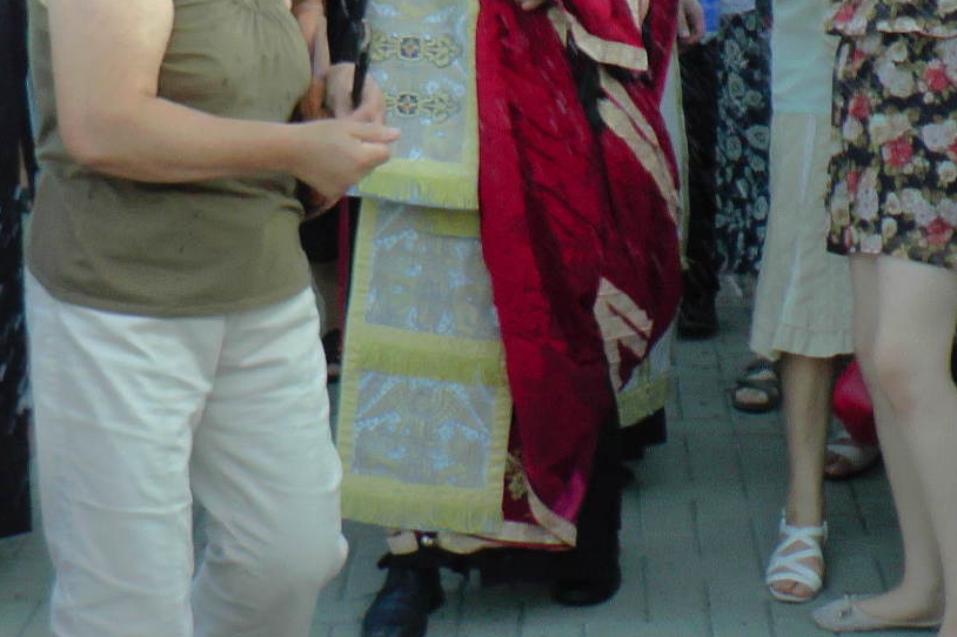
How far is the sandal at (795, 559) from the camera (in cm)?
379.4
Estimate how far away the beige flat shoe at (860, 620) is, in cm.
360.1
